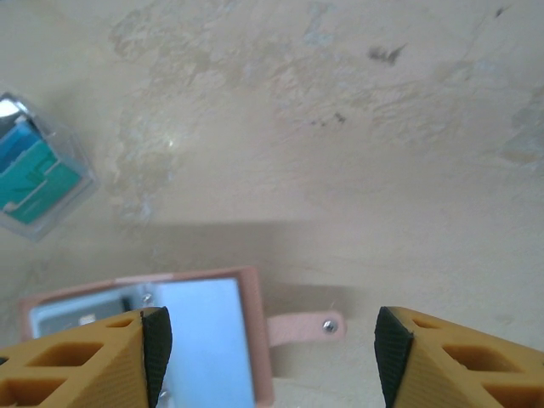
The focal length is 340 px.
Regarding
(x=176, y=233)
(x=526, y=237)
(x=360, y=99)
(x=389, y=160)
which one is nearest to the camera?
(x=526, y=237)

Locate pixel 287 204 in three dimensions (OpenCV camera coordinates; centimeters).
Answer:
(1.6, 0.2, 30.4)

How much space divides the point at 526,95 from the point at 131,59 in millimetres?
424

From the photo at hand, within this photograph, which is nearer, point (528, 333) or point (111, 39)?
point (528, 333)

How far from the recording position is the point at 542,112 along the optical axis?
260 mm

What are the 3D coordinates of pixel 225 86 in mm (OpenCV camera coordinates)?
(-48, -126, 364)

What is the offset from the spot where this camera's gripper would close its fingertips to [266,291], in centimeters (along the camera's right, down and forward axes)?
(-0.4, 4.3, 19.4)

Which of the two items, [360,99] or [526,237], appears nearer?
[526,237]

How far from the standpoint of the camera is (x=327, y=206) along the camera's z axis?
292 mm

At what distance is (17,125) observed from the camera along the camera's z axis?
0.360 m

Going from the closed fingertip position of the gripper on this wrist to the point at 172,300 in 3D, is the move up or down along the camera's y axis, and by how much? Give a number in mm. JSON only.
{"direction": "down", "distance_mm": 31}

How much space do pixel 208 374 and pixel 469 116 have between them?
0.930 ft

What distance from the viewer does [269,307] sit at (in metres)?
0.283

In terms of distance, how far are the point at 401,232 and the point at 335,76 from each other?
6.44 inches

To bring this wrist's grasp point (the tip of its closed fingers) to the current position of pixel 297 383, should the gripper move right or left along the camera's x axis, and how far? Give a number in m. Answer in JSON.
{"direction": "right", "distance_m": 0.021}

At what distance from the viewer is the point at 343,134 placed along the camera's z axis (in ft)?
1.004

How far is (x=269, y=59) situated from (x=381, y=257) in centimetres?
23.3

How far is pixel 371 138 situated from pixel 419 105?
0.050 meters

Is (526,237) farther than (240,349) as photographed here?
Yes

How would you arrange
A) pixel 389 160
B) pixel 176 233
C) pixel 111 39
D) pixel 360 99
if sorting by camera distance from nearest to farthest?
1. pixel 389 160
2. pixel 360 99
3. pixel 176 233
4. pixel 111 39

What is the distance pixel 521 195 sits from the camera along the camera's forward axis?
249mm

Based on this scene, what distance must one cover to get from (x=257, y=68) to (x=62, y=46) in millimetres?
320

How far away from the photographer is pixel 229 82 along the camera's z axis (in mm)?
363

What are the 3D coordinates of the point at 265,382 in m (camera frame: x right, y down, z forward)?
(-0.003, 0.125, 0.231)

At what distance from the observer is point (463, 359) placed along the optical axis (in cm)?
7.1

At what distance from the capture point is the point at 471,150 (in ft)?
0.880

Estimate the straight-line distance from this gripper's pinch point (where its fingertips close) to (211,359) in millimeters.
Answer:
150
